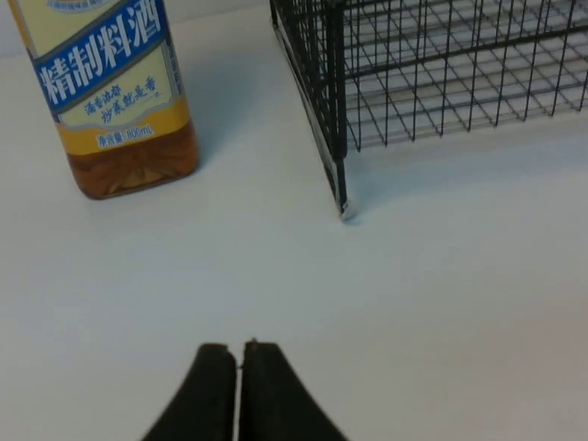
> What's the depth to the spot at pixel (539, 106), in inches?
approximately 16.4 in
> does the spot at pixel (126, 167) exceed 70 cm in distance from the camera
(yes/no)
no
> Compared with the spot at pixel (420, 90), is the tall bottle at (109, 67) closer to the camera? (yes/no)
yes
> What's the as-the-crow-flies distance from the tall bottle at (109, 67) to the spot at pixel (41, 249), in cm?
approximately 10.7 cm
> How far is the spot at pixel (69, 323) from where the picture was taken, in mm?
approximately 323 mm
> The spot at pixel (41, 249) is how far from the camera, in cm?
approximately 36.4 cm
